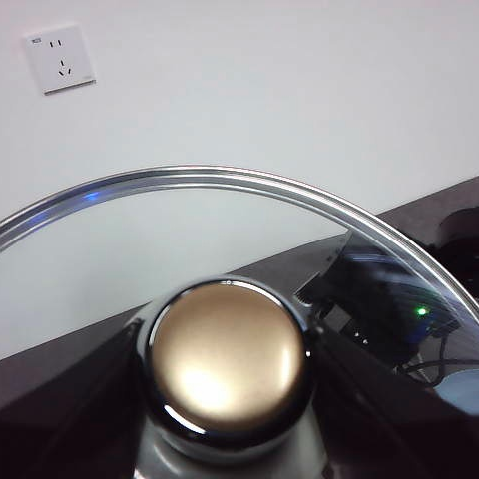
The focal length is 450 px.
For the wall socket, the width is 89 mm.
